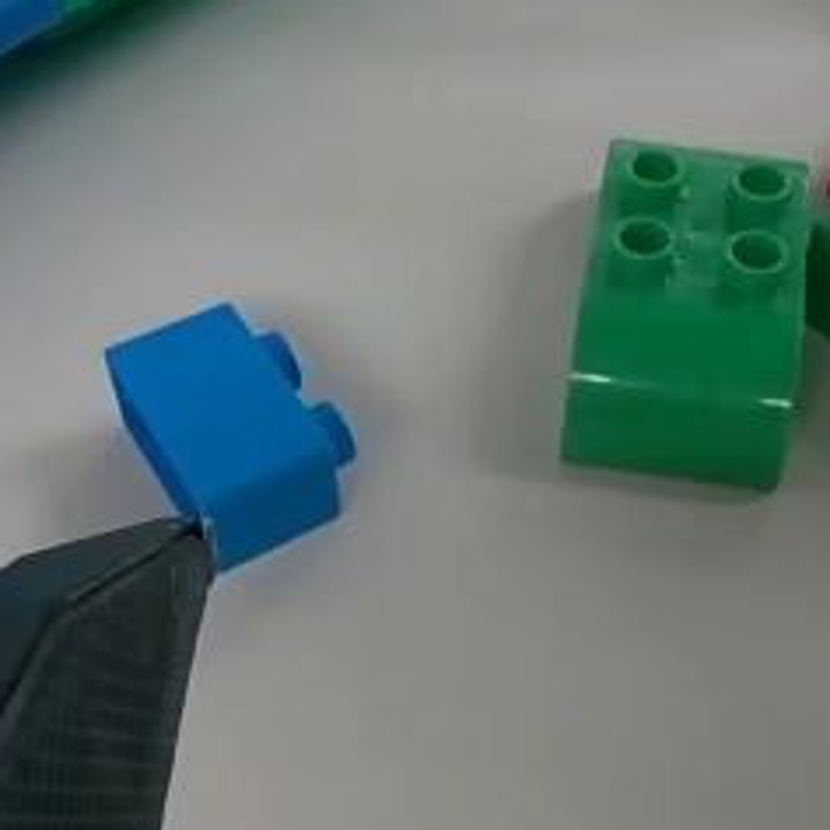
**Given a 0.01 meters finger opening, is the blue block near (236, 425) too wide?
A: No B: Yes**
B

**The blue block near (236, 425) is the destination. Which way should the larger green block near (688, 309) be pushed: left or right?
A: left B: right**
A

